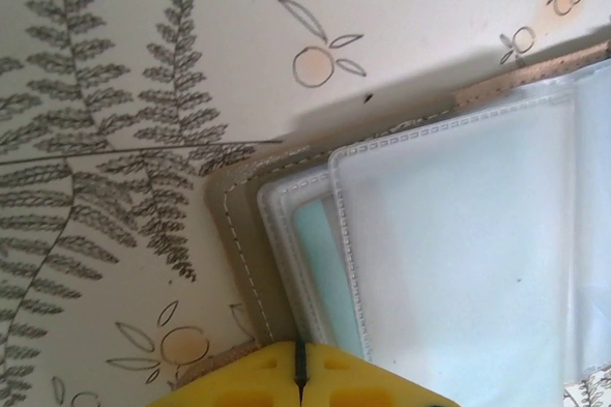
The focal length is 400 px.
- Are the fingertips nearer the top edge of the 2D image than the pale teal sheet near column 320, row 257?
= no
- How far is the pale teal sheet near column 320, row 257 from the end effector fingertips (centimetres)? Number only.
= 2.7
